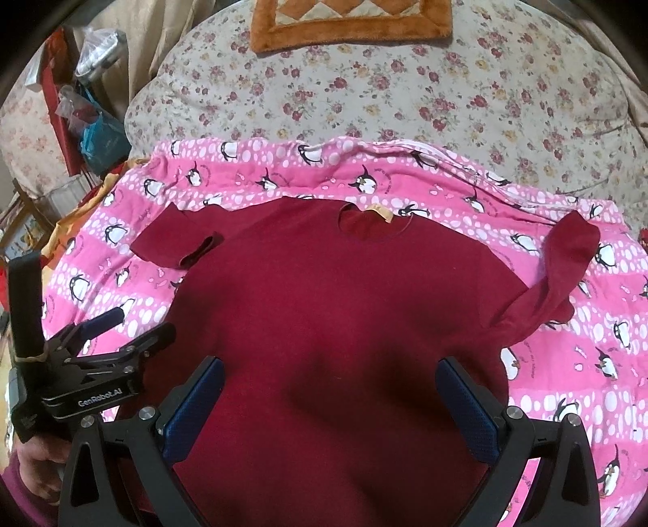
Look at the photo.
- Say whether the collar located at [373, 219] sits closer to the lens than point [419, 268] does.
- nope
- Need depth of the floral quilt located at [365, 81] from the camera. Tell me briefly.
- Depth: 332 millimetres.
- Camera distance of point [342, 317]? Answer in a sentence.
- It's about 216 millimetres away.
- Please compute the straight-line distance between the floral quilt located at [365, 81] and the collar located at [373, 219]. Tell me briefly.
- Looks like 276 millimetres.
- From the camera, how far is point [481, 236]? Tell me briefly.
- Approximately 307 millimetres.
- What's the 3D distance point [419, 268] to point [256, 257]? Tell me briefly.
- 190 millimetres
